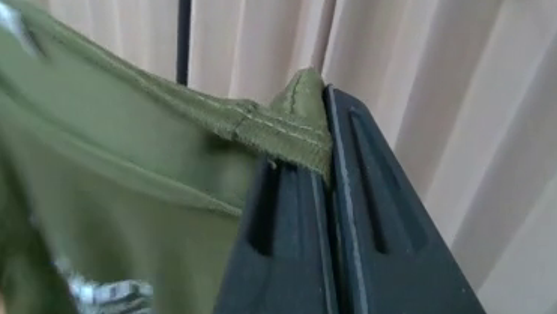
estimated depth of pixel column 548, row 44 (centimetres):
71
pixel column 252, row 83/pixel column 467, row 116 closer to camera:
pixel column 467, row 116
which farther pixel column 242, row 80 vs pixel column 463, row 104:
pixel column 242, row 80
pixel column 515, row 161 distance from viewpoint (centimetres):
84
